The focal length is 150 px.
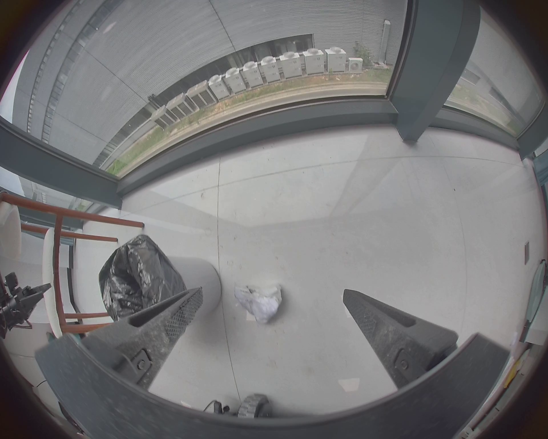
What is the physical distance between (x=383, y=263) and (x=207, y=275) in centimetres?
47.0

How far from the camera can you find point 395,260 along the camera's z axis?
31.5 centimetres

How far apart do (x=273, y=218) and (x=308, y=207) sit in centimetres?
10.3

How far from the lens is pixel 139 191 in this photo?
2.069 ft

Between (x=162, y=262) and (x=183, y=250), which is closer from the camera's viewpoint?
(x=162, y=262)

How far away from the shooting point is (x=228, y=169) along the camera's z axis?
49.1 cm

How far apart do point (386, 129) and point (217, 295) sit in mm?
760

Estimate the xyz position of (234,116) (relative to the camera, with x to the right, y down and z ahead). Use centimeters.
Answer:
(-13.7, -36.5, 44.8)

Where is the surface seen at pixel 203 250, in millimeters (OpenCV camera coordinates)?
(-228, 98, 456)

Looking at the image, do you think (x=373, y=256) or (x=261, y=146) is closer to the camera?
(x=373, y=256)

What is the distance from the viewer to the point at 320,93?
37.3 cm

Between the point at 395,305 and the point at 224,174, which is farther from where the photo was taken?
the point at 224,174

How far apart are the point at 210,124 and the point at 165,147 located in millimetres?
253

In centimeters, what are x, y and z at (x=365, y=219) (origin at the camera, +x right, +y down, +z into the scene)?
(24.6, -0.3, 35.6)

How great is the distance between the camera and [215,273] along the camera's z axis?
41.0cm

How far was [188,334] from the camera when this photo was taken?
1.359 feet

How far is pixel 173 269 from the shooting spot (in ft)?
0.829

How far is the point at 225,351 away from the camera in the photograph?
1.224 ft

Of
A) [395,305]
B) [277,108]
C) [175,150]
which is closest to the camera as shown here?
[395,305]

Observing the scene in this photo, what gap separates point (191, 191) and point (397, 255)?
69.8 cm

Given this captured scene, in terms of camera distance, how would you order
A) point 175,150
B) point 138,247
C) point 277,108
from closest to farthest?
point 138,247
point 277,108
point 175,150

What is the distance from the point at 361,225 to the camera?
0.356 m

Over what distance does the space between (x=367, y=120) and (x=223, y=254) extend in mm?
633
